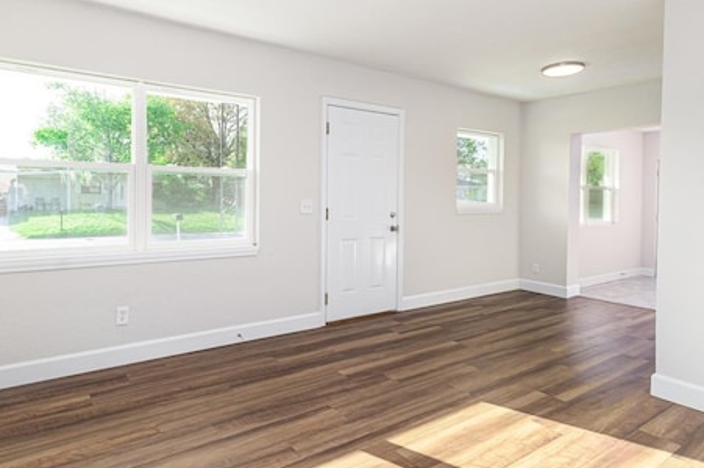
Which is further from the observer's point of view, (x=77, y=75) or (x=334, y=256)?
(x=334, y=256)

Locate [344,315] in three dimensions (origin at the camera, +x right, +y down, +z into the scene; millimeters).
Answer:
(-94, 816, 4661)

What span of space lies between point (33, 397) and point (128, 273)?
948 mm

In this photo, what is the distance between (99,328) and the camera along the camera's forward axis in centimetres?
314

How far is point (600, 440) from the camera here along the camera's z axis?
257cm

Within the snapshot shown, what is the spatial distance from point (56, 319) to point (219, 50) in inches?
92.5

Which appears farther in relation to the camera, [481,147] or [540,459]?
[481,147]

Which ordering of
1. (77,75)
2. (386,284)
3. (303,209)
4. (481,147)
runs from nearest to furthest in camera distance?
(77,75)
(303,209)
(386,284)
(481,147)

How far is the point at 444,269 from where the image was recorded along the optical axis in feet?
18.4

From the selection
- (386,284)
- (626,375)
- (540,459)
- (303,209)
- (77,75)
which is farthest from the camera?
(386,284)

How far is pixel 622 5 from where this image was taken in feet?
10.4

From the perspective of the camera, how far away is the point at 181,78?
11.2 ft

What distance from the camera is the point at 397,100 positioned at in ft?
16.1

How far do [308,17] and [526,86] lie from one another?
3197 millimetres

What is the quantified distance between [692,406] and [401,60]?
342 cm

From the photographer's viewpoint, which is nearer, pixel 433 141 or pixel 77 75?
pixel 77 75

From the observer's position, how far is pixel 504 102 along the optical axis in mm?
6134

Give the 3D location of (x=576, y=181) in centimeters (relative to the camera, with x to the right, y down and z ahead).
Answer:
(281, -68, 601)

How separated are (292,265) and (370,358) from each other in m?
1.10

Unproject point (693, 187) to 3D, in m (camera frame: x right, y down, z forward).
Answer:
(2.06, -0.29, 2.96)

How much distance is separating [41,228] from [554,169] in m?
5.72

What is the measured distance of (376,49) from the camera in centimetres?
403

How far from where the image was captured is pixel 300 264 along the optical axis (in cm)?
425
